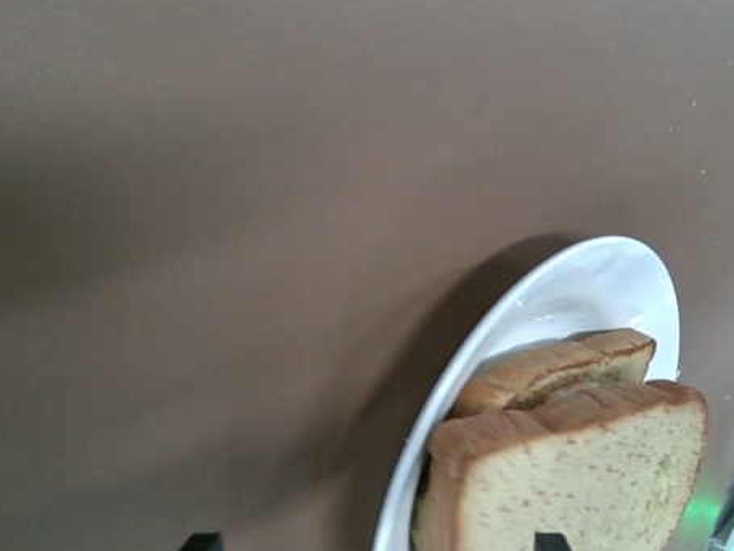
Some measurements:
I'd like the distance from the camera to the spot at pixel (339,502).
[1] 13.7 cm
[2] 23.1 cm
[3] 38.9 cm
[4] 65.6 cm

[2]

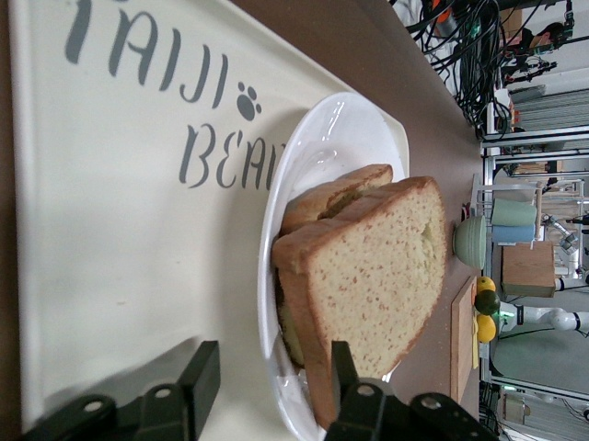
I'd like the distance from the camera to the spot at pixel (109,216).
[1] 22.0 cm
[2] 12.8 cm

[2]

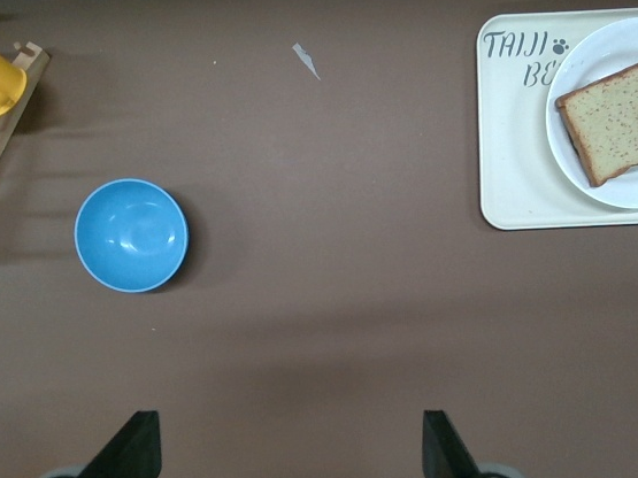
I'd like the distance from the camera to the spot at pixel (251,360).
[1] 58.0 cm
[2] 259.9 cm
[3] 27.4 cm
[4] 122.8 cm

[1]

